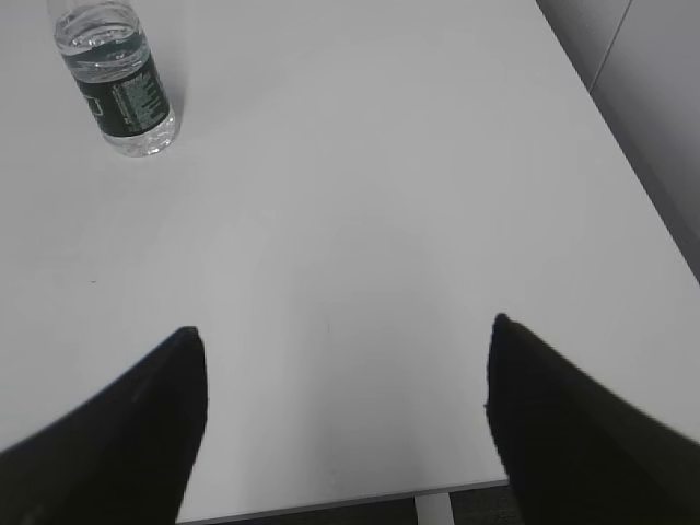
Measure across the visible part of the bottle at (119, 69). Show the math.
Physical span ≈ 5.9 cm
Edge pixels: (77, 86), (153, 57)
Apparent span = √((153 − 77)² + (86 − 57)²) = 81 px
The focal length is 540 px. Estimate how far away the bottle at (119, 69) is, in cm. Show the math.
Depth = focal length × physical span / apparent span = 540 × 5.9 / 81 = 39.3 cm
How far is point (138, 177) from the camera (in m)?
0.444
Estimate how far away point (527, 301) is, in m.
0.377
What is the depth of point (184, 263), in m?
0.396
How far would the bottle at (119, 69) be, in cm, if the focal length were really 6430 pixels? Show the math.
Depth = focal length × physical span / apparent span = 6430 × 5.9 / 81 = 468.4 cm
